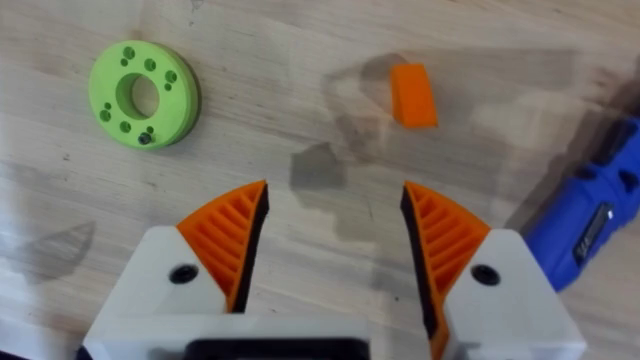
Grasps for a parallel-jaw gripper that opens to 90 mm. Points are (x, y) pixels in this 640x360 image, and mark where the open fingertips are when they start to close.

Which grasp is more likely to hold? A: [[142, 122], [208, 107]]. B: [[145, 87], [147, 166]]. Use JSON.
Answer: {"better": "B", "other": "finger_hits_object"}

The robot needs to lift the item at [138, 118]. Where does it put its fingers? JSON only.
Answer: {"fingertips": [[139, 28], [148, 93]]}

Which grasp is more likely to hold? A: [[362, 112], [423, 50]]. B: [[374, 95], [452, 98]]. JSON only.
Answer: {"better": "B", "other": "slips"}

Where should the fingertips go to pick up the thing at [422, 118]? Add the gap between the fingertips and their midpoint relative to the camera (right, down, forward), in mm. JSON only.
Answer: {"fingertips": [[380, 96], [444, 90]], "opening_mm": 41, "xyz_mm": [57, -53, 239]}

